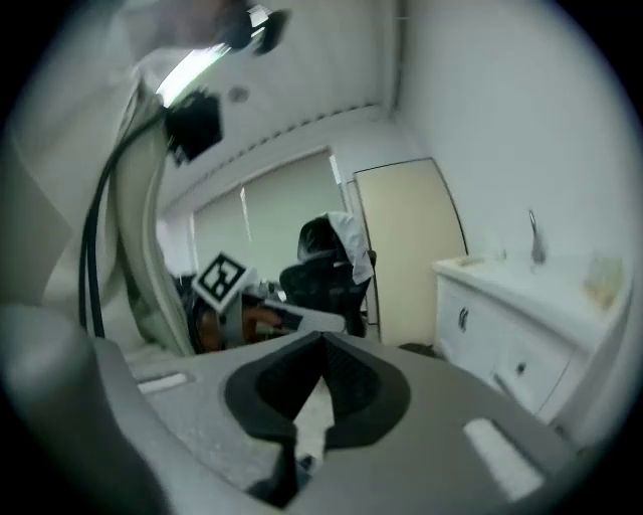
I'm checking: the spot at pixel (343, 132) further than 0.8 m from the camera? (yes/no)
Yes

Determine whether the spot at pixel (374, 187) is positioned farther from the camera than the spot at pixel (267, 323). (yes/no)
Yes

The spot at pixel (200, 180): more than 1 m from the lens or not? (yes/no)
Yes

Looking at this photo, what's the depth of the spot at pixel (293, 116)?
1.67 m

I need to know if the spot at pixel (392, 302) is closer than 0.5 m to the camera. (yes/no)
No

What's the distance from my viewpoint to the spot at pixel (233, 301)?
0.15 m

